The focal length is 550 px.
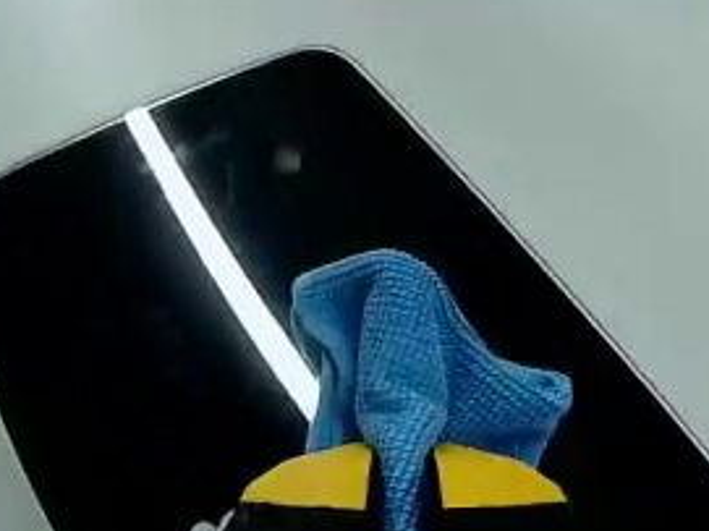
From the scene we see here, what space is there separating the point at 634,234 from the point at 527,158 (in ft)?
0.161

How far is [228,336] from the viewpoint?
14.3 centimetres

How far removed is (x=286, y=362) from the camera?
5.58 inches

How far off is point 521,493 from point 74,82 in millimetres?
198

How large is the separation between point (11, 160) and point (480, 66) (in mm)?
186

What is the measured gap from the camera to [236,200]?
0.538 ft

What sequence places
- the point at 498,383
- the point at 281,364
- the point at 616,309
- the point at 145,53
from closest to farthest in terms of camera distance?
the point at 498,383
the point at 281,364
the point at 616,309
the point at 145,53

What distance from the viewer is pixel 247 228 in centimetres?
15.9

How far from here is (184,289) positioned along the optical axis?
0.148 meters

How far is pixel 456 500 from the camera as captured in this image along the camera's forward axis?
84 mm

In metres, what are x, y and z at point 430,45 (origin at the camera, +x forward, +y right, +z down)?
(0.216, 0.032, -0.091)

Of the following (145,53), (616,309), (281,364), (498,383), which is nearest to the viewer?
(498,383)

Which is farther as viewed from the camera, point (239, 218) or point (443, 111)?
point (443, 111)

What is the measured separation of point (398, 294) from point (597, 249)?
88 millimetres

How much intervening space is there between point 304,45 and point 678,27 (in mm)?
228

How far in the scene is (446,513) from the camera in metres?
0.081

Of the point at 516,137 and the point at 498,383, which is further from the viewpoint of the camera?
the point at 516,137

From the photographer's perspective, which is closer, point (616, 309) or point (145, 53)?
point (616, 309)

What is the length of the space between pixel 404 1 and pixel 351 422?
0.624ft

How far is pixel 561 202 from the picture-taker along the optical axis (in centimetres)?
18.4

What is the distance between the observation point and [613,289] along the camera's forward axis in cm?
16.9

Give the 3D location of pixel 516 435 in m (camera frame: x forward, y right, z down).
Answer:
(0.121, 0.037, 0.040)

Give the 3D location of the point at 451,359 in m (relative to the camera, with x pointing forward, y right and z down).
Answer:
(0.121, 0.022, 0.021)
